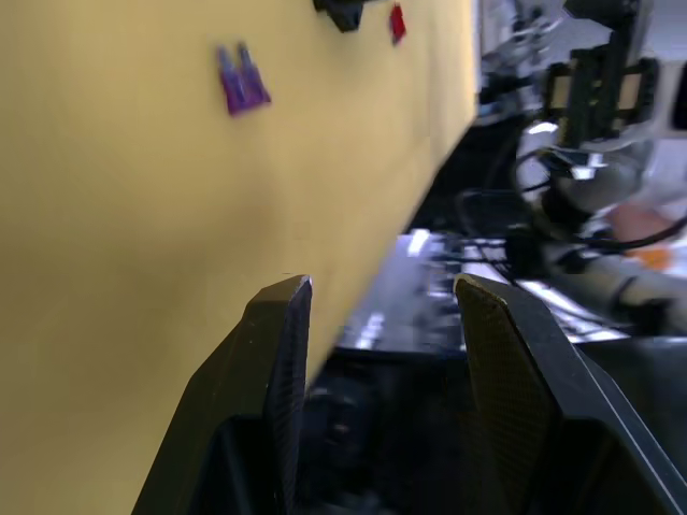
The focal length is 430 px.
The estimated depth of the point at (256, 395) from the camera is 6.1 centimeters.
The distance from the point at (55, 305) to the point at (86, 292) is 0.7 centimeters.
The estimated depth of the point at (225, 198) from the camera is 13.6 centimeters.
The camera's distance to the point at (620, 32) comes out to 22.2 centimeters.
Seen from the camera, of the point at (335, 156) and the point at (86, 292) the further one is the point at (335, 156).
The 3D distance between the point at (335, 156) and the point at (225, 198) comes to 8.6 centimeters.
